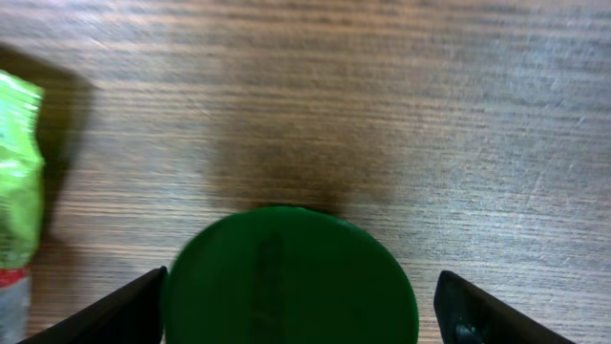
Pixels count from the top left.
**Question:** Seen by the camera, which item is not farther right, the green packet at column 22, row 162 or the green lid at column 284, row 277?
1: the green packet
2: the green lid
**Answer:** 1

**Question:** If the green packet at column 22, row 162 started tipping sideways toward the green lid, which side of the green packet at column 22, row 162, left or right as the camera sees it, would need a brace?
1: left
2: right
**Answer:** 2

